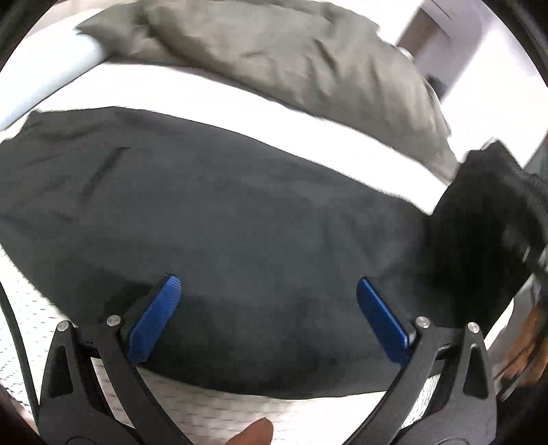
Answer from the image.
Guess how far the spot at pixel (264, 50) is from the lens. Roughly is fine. Around 43 centimeters.
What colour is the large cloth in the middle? Dark grey
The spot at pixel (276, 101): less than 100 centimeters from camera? yes
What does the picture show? A gripper is held over a large dark cloth spread on a pale surface, with another greyish cloth behind it.
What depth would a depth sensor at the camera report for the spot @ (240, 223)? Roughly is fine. 19 centimeters, roughly.
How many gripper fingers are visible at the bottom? Two
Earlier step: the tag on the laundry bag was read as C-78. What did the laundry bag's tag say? C-78
